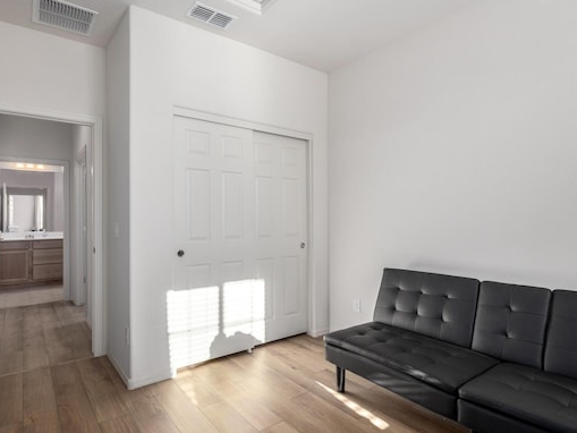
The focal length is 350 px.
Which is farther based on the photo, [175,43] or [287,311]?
[287,311]

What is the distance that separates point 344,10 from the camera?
2701 millimetres

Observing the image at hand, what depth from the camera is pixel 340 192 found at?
3653 millimetres

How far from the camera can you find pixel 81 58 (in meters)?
2.91

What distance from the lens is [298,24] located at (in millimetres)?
2870

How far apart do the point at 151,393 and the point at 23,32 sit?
2989 millimetres

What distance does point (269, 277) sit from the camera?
3.39 metres

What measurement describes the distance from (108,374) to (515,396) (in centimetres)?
269

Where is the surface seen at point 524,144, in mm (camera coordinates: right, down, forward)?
(1530, -470, 2425)

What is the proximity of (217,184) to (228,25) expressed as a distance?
129cm

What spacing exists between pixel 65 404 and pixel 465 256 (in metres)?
2.99

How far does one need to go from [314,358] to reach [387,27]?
9.42ft

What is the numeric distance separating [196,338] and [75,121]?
2.14 metres

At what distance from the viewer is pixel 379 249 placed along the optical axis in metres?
3.28

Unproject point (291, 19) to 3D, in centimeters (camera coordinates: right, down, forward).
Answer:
(2, -157, 280)

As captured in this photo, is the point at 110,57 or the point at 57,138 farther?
the point at 57,138

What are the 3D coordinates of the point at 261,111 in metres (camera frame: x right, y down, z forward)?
(-0.27, -0.99, 3.29)

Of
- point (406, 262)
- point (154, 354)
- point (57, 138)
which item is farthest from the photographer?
point (57, 138)

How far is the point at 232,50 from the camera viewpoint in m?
3.09

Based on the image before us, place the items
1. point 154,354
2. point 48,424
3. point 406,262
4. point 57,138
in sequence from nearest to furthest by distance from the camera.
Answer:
point 48,424 → point 154,354 → point 406,262 → point 57,138

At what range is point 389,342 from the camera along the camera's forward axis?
238cm

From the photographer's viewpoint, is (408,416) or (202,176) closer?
(408,416)

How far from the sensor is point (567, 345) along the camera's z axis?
6.63 feet
